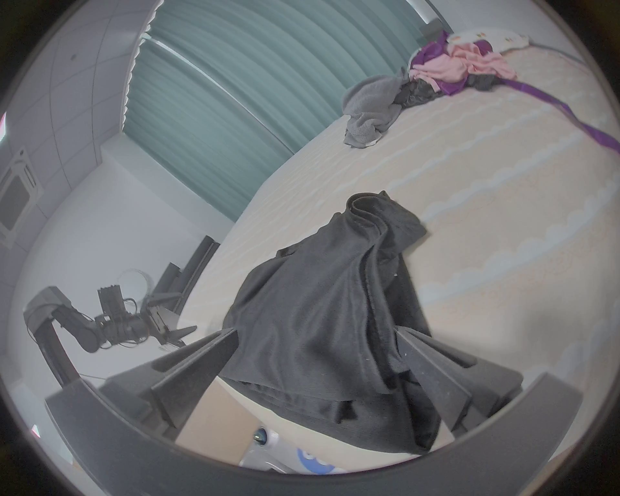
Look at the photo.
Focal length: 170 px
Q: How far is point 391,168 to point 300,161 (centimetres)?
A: Approximately 72 centimetres.
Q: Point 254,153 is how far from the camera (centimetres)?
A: Approximately 169 centimetres.
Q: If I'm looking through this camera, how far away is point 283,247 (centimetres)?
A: Approximately 32 centimetres.
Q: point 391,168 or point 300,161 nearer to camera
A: Point 391,168.
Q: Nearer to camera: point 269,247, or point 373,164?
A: Point 373,164.
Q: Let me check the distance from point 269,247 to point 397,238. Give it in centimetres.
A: Approximately 29 centimetres.
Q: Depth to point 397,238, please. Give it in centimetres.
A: Approximately 13 centimetres.
